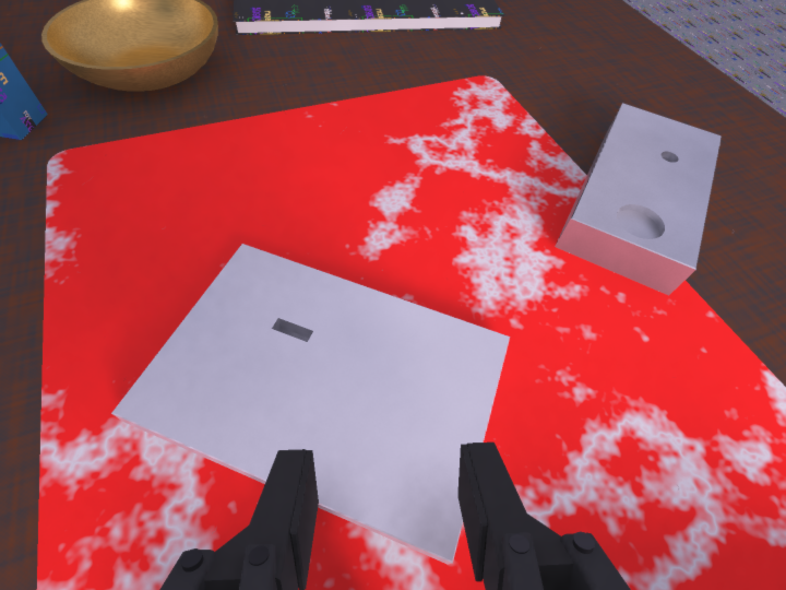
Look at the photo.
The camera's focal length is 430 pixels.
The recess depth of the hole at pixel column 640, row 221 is 0.4cm.
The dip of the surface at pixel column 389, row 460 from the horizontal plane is 0°.
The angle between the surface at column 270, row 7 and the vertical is 90°.
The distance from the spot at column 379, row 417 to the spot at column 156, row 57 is 32.8cm.
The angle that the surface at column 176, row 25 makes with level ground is 45°.
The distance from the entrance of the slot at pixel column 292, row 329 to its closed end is 0.9cm.
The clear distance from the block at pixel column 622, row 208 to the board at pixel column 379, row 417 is 7.7cm.
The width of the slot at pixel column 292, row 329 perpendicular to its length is 0.6cm.
